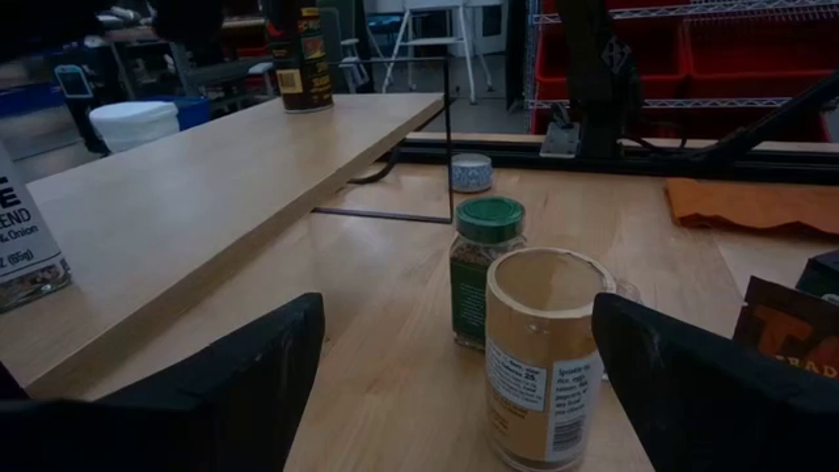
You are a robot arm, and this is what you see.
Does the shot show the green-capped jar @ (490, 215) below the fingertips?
no

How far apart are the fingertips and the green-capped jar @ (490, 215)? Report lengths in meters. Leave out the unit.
0.172

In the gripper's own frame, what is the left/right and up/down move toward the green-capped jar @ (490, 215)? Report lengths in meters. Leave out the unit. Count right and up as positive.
0.034, -0.023

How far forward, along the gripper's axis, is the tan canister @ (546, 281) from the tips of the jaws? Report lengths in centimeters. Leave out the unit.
10.2

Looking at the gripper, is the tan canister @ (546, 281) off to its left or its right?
right

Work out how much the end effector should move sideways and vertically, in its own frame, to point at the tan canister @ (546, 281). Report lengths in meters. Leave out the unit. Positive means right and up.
0.053, -0.038

